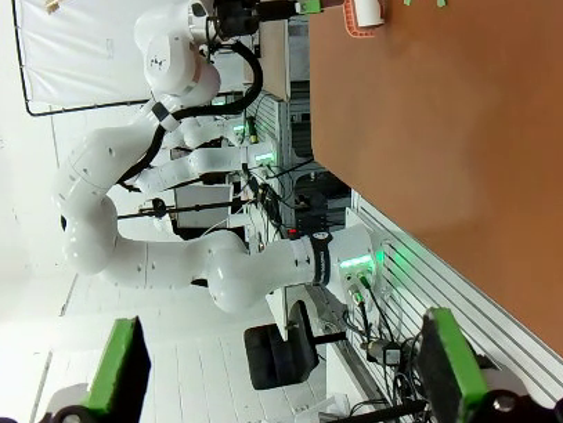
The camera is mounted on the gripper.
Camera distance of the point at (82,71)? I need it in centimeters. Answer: 336.3 centimeters
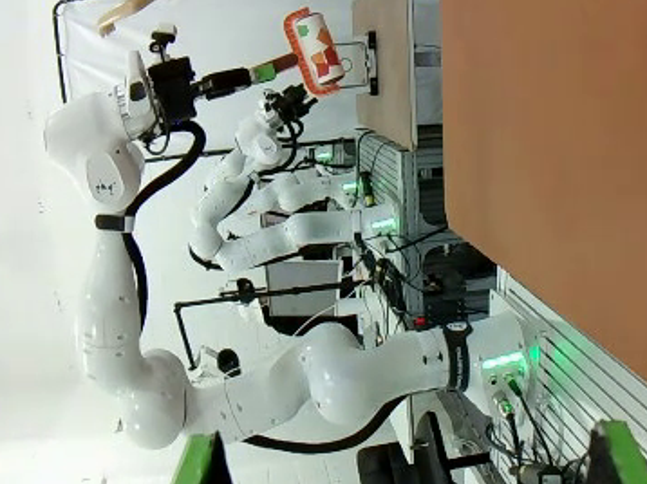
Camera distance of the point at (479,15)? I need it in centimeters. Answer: 103.7 centimeters
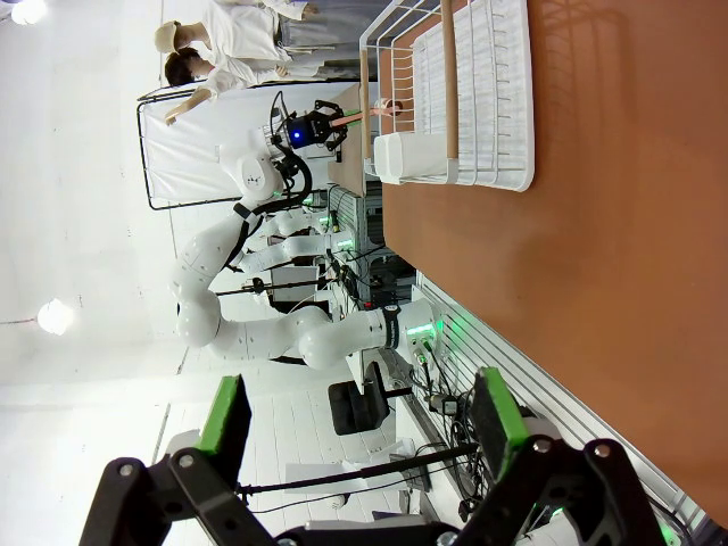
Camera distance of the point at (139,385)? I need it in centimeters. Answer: 354.3 centimeters
